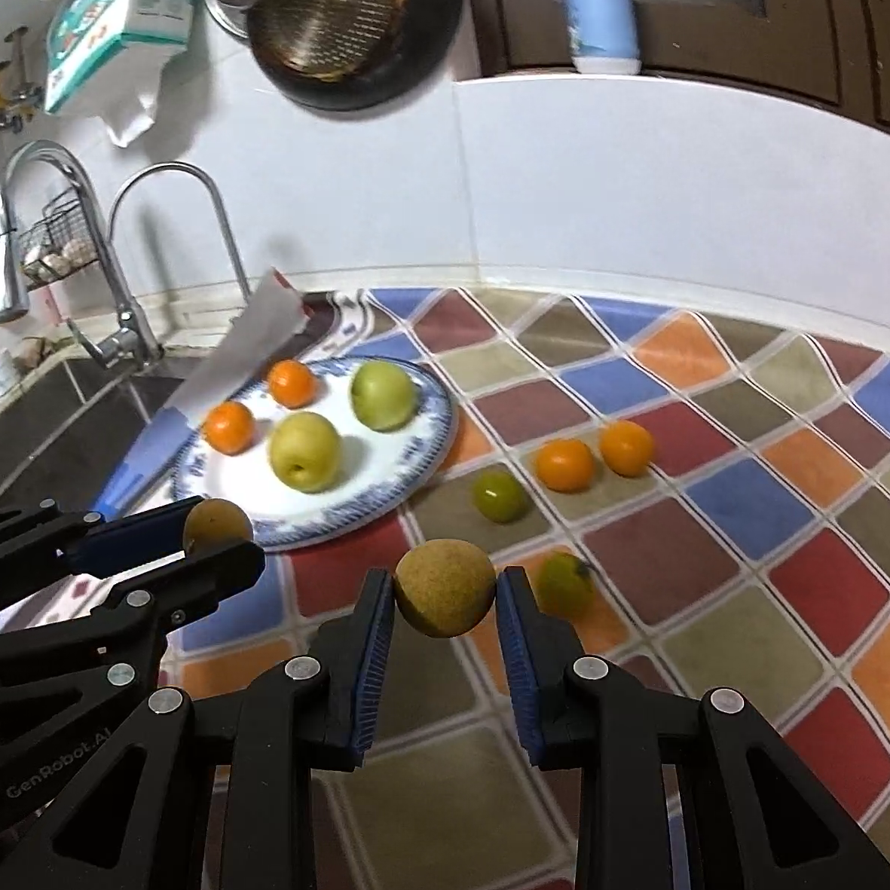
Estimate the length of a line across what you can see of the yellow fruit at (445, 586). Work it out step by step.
True size: about 2.6 cm
Edge pixels: (445, 539), (445, 637)
Size in the image = 637 - 539 = 98 px
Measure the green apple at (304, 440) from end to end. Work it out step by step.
True size: about 5.0 cm
Edge pixels: (304, 411), (304, 491)
Size in the image = 491 - 411 = 80 px
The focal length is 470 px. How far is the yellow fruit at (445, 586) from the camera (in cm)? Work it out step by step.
Depth = focal length * true size / size in the image = 470 * 2.6 / 98 = 12.5 cm
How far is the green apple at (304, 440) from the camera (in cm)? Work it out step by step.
Depth = focal length * true size / size in the image = 470 * 5.0 / 80 = 29.4 cm
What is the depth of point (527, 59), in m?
0.32
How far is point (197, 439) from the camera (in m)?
0.35
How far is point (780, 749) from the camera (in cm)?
4.7
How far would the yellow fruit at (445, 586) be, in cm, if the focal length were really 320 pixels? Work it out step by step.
Depth = focal length * true size / size in the image = 320 * 2.6 / 98 = 8.5 cm
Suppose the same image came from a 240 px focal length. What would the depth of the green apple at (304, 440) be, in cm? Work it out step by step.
Depth = focal length * true size / size in the image = 240 * 5.0 / 80 = 15.0 cm
